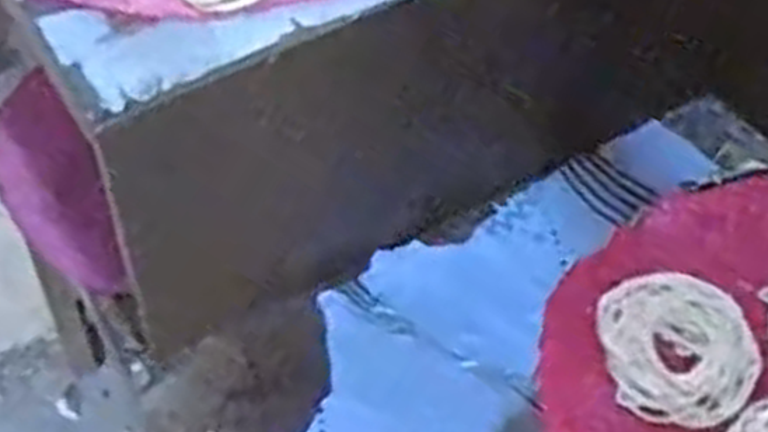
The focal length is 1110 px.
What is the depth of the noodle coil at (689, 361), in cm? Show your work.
Opposite edges: (601, 348), (759, 348)
Physical size ~ 7.6 cm
Size in pixels = 759 - 601 = 158 px
Distance from the camera = focal length * physical size / size in pixels = 1110 * 7.6 / 158 = 53.4 cm
